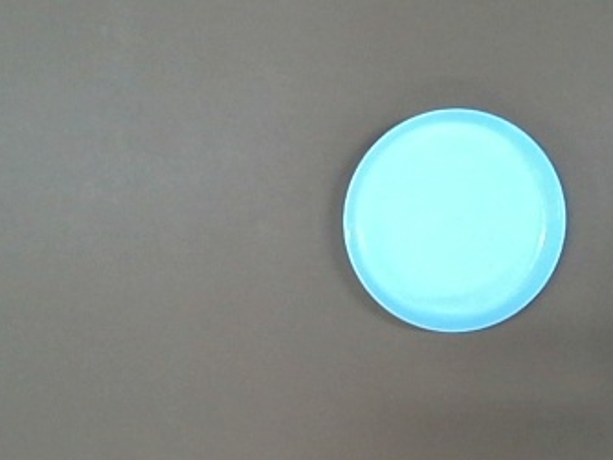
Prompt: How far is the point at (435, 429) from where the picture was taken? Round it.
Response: 0.61 metres.

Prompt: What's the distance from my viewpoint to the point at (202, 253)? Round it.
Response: 0.62 metres.

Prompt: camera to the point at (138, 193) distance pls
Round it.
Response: 0.63 metres.

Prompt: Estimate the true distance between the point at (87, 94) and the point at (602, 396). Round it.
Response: 0.52 metres.

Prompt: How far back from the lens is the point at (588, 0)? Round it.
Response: 0.60 metres.

